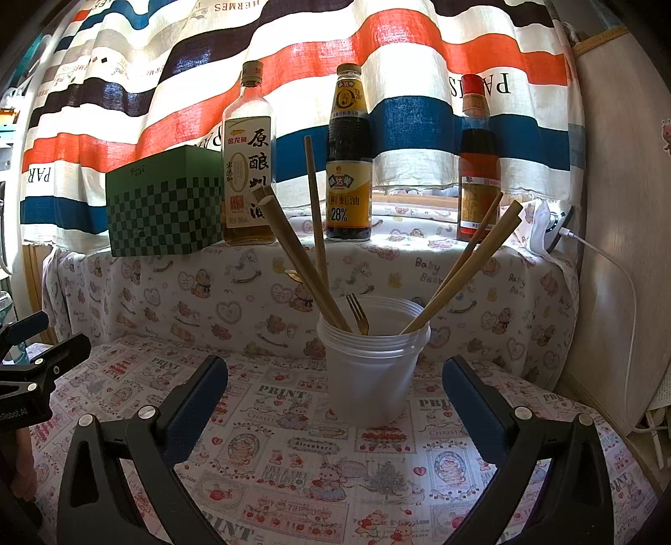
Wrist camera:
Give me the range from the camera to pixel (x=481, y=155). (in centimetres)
27.4 cm.

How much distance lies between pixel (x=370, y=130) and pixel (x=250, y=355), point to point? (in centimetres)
33.3 cm.

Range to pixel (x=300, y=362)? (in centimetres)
31.9 cm.

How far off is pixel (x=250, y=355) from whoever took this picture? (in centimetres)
32.6 cm.

